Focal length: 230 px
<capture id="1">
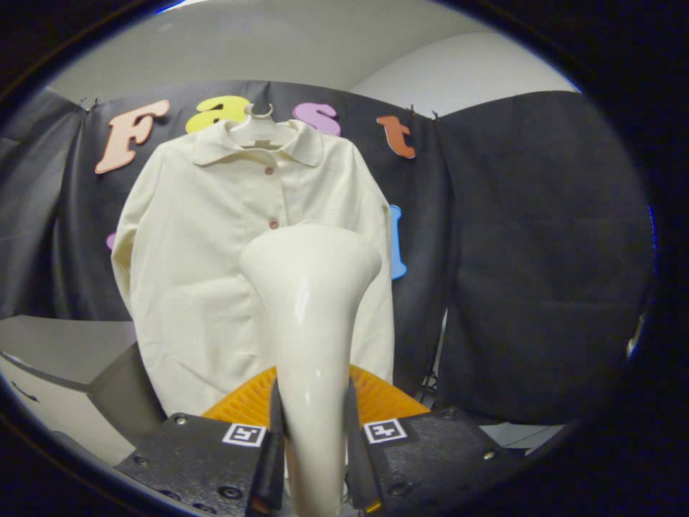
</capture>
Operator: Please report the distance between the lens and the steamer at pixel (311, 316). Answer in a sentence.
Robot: The estimated depth of the steamer at pixel (311, 316) from the camera is 4.4 in.
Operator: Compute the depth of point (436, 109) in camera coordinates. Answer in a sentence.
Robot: The range from the camera to point (436, 109) is 41.5 in.
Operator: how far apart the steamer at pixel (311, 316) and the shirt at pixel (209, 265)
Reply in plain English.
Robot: Straight-line distance, the steamer at pixel (311, 316) to the shirt at pixel (209, 265): 9.1 in.
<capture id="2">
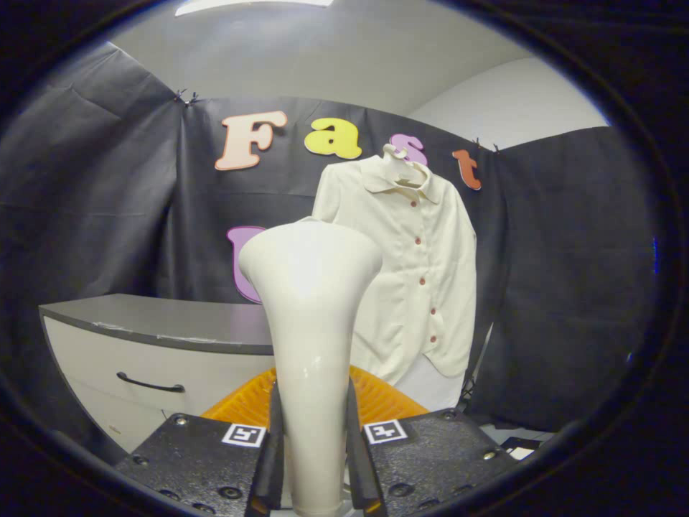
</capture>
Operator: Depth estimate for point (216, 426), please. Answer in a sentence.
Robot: Point (216, 426) is at a depth of 2.1 in.
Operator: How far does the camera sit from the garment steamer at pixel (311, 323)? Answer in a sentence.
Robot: The image puts the garment steamer at pixel (311, 323) at a depth of 4.3 in.
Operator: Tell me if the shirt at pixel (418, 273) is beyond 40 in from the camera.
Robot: No.
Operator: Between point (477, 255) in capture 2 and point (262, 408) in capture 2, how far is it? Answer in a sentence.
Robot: The real-world distance between point (262, 408) in capture 2 and point (477, 255) in capture 2 is approximately 44.7 in.
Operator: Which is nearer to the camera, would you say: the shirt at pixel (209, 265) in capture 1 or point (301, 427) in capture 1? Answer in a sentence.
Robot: In the depth comparison of the shirt at pixel (209, 265) in capture 1 and point (301, 427) in capture 1, the closer one is point (301, 427) in capture 1.
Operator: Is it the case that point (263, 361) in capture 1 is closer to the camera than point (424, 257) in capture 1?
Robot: Yes.
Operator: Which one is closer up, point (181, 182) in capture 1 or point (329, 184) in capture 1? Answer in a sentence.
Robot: Of point (329, 184) in capture 1 and point (181, 182) in capture 1, the one nearer the lens is point (181, 182) in capture 1.
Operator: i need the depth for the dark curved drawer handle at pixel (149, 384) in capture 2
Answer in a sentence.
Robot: Measured from the camera, the dark curved drawer handle at pixel (149, 384) in capture 2 is 8.0 in away.
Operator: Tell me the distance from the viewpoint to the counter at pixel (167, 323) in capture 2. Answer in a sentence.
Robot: Measured from the camera, the counter at pixel (167, 323) in capture 2 is 11.2 in away.
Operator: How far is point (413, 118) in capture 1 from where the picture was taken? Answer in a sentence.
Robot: Relative to the camera, point (413, 118) in capture 1 sits at a depth of 39.2 in.
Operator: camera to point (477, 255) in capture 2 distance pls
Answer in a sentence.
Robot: The range from the camera to point (477, 255) in capture 2 is 39.1 in.
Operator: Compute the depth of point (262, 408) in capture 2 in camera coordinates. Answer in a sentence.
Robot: Along the camera's viewing axis, point (262, 408) in capture 2 is 3.2 in out.
